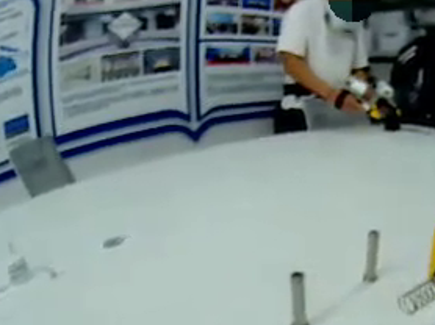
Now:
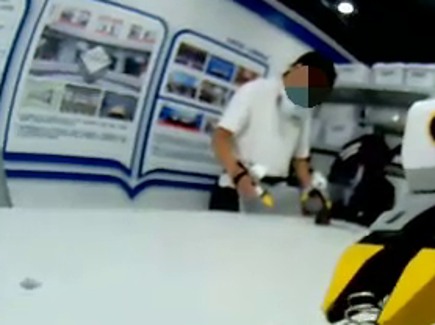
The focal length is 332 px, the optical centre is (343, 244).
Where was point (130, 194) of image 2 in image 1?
[193, 137]
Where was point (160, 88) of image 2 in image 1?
[199, 32]
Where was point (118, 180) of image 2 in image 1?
[178, 127]
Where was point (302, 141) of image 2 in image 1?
[359, 52]
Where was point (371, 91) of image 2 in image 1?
out of view
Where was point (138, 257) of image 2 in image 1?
[217, 190]
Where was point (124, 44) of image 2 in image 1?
[149, 4]
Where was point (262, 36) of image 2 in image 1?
out of view
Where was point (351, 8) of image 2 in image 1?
out of view
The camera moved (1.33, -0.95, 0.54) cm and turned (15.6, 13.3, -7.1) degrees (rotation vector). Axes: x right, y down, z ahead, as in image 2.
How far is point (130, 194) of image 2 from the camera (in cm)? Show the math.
Match in image 1: (193, 137)
Lens distortion: too large to triangulate
Depth ~ 194.3 cm
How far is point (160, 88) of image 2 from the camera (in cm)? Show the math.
Match in image 1: (199, 32)
Lens distortion: too large to triangulate
Depth ~ 185.7 cm
